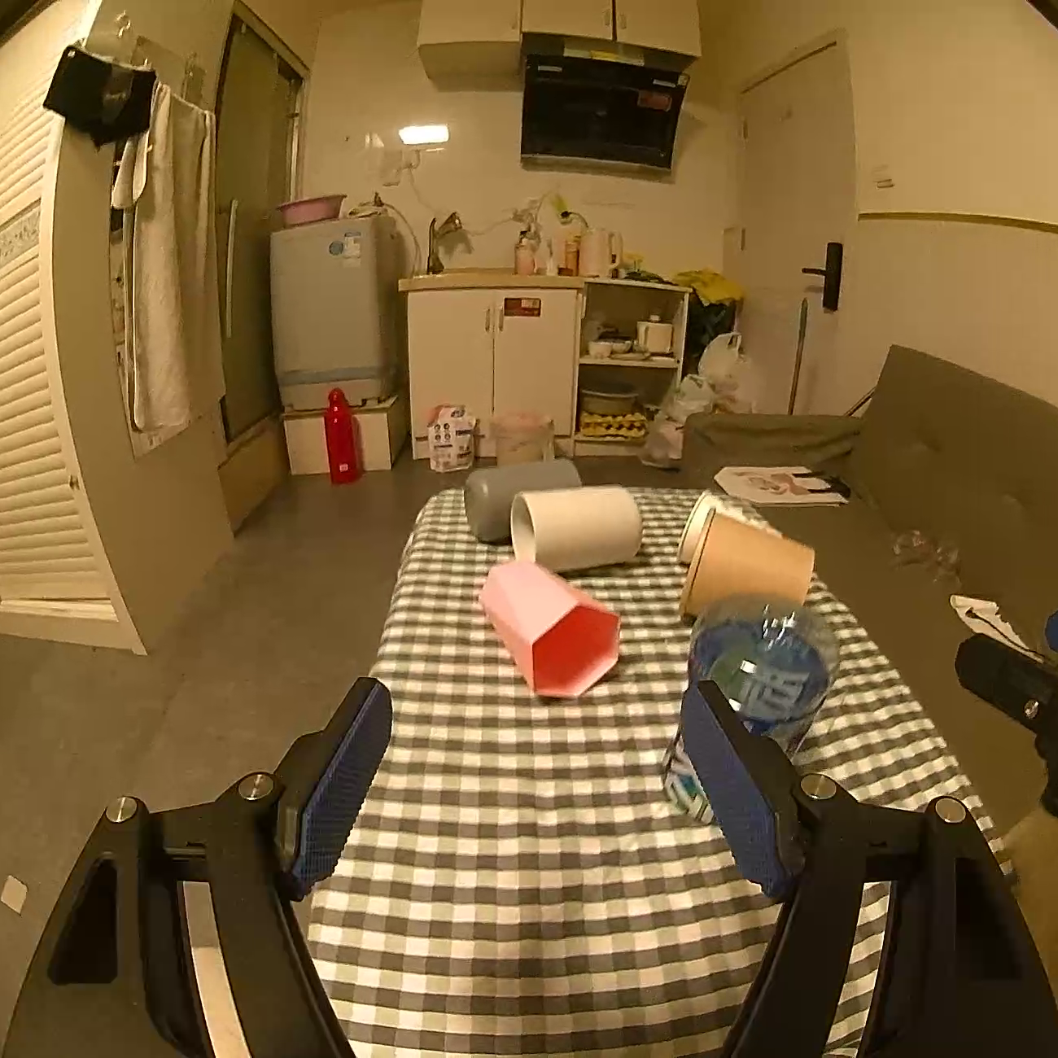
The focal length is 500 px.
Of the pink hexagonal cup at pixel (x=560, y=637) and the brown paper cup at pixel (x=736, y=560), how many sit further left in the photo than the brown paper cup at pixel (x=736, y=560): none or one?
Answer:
one
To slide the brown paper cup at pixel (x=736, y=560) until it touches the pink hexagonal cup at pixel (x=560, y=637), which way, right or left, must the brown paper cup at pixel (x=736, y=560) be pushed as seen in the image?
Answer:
left
